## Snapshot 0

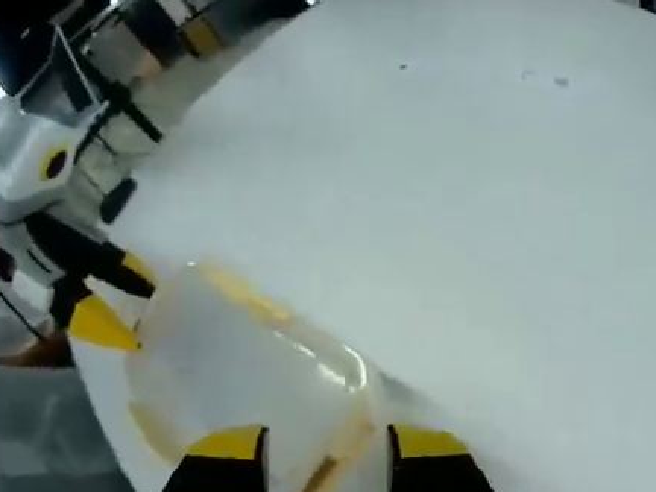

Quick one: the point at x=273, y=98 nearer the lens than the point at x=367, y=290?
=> no
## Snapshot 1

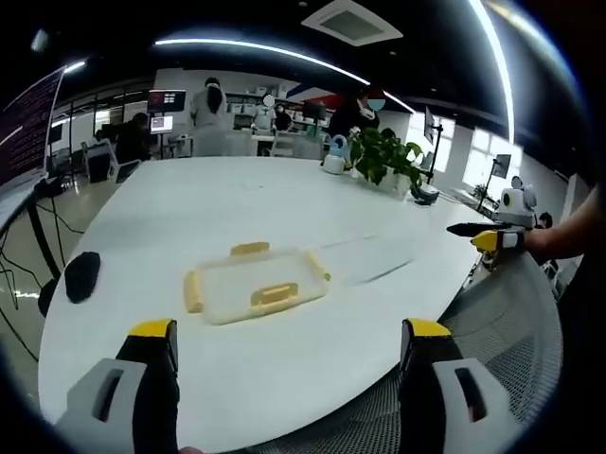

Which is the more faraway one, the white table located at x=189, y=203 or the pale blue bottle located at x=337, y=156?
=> the pale blue bottle
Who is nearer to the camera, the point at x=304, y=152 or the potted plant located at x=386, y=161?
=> the potted plant located at x=386, y=161
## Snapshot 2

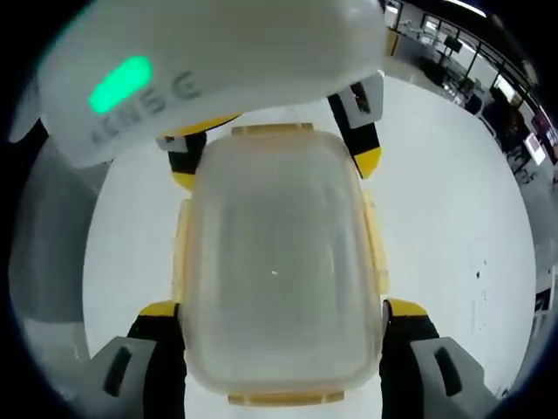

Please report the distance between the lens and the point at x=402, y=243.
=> 16.4 cm
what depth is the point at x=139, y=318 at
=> 6.3 cm
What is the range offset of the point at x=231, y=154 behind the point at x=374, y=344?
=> 4.5 cm
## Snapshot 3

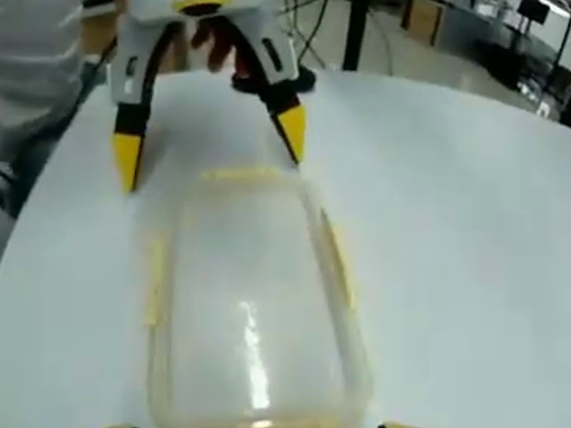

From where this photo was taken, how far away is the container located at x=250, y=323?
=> 17.0 cm
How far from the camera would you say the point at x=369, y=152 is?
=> 30.3 cm
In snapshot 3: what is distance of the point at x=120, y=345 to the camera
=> 15.2 cm
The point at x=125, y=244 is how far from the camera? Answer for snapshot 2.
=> 16.6 cm
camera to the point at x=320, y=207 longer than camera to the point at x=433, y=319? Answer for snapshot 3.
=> yes
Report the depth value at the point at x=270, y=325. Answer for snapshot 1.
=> 20.9 cm
